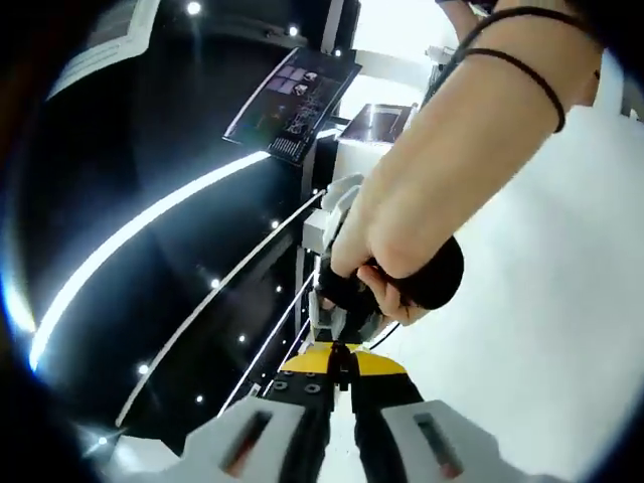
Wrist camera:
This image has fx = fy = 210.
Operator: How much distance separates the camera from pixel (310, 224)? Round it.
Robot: 15 ft
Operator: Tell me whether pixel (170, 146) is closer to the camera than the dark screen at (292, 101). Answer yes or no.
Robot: no
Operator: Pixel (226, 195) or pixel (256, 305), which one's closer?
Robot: pixel (226, 195)
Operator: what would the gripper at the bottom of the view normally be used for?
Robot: grabbing and holding things
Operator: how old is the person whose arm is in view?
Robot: i can't tell their exact age from a photo.
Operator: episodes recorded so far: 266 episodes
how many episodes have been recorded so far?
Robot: 266 episodes
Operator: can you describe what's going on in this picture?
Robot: a fisheye view looks past a gripper with black, yellow and grey parts toward a person's arm, with their hand around a dark object. a bright white surface fills the right side, and the left side is dark with glowing white strips and small points of light. the whole view looks tilted, and dark panels with printing or images on them are visible near the top.
